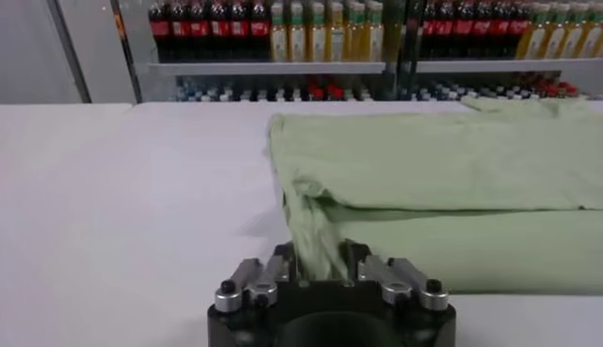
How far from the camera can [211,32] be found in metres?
1.085

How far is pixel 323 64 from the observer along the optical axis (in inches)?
44.91

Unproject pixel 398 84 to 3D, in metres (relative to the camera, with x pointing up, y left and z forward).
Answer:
(0.343, -0.350, 1.153)

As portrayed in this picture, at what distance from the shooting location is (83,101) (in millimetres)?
1774

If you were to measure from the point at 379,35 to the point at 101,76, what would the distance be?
1.554 m

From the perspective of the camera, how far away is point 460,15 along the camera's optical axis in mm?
1100

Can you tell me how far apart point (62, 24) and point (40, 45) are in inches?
7.48

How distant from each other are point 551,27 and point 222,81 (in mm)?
1280

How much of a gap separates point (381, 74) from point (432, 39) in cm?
21.8

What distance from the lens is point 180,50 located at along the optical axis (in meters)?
1.108

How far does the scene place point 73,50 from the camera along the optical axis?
5.392ft

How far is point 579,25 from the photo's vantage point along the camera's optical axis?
1167 millimetres

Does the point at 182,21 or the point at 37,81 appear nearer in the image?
the point at 182,21

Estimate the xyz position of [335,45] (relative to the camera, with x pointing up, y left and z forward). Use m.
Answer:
(0.482, -0.116, 1.141)

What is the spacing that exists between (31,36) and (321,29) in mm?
1573

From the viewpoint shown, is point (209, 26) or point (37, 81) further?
point (37, 81)

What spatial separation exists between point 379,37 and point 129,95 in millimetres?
1475

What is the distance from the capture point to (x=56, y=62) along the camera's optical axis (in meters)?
1.680

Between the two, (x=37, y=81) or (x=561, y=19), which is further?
(x=37, y=81)

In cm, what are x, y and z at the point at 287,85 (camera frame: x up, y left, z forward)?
(36.7, 6.7, 125.0)

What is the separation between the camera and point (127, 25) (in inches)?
40.03
